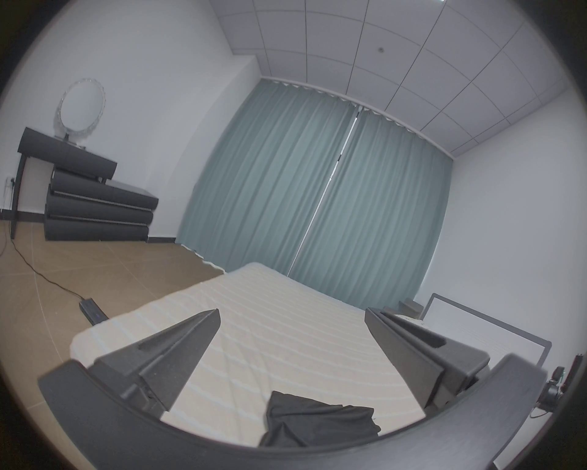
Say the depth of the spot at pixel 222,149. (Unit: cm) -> Close to 190.7cm.
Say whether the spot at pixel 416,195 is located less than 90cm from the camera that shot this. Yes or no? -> no
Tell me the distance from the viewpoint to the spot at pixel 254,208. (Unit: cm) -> Depth: 183.5cm.
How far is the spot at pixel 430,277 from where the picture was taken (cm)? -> Around 157.1cm.
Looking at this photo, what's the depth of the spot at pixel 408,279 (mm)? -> Somewhere near 1697mm.
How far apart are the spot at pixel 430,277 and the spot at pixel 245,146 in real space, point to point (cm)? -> Around 293.1cm, point to point.
